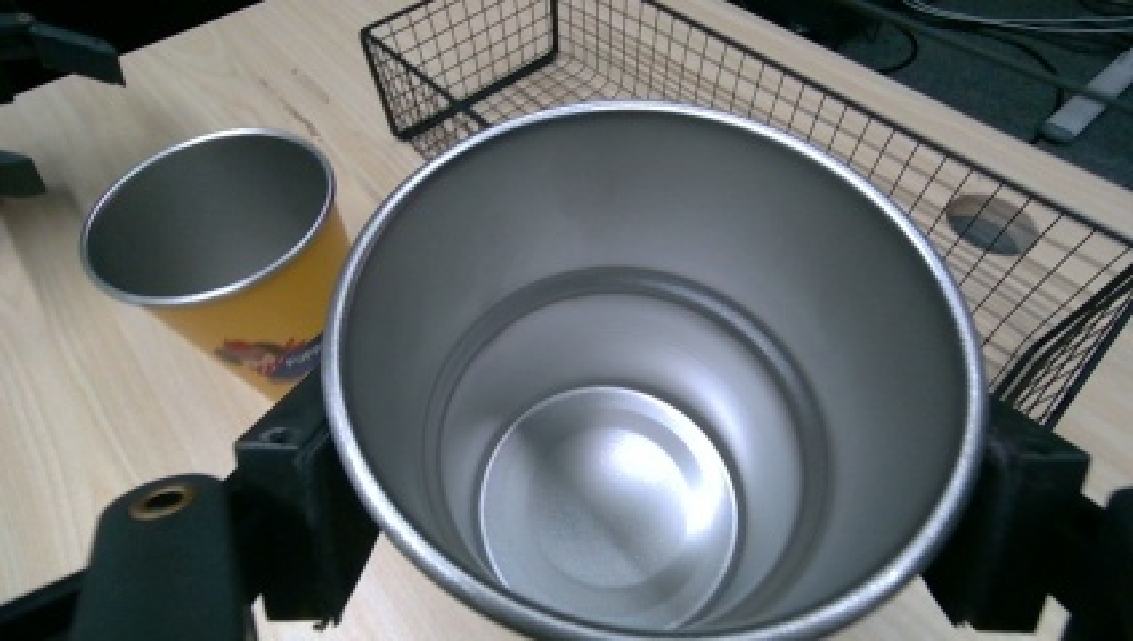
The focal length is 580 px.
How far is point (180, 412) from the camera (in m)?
0.284
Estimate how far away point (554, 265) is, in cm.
10.5
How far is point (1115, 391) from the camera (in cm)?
27.4
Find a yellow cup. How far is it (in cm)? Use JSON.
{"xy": [215, 233], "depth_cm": 24.7}
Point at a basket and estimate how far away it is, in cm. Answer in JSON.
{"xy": [476, 60], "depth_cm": 44.5}
